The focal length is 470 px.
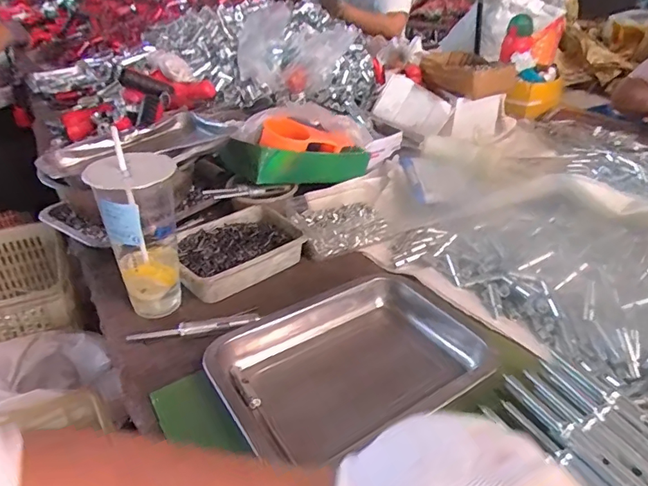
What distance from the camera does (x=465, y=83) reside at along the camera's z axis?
3.322 feet

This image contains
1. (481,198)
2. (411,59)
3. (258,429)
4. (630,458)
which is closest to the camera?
(630,458)

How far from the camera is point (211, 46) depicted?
3.698ft

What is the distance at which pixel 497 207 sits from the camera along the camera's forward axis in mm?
660

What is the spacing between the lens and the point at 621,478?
1.128 feet

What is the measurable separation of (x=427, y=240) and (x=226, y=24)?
2.715 feet

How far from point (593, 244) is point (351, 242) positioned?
0.311 metres

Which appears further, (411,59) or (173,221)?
(411,59)

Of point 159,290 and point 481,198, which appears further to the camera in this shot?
point 481,198

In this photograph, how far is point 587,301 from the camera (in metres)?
0.527

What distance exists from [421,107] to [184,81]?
51.8cm

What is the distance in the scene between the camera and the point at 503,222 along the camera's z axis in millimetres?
640

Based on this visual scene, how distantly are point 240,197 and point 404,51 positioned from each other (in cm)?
73.7

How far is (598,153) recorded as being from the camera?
956 mm

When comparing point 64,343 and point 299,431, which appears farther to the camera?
point 64,343

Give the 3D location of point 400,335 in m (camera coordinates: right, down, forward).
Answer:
(0.086, 0.105, 0.527)

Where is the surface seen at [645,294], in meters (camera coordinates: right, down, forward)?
(0.359, 0.057, 0.519)

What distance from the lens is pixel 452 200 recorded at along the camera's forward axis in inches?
27.58

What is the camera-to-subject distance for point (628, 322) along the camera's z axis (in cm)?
50.0

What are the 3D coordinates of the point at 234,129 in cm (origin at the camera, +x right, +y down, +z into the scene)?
(-13.7, -17.4, 71.5)

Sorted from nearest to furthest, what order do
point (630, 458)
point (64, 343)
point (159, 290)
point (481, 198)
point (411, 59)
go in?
1. point (630, 458)
2. point (159, 290)
3. point (481, 198)
4. point (64, 343)
5. point (411, 59)

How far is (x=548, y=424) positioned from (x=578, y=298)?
183mm

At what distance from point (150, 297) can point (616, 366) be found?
0.512 metres
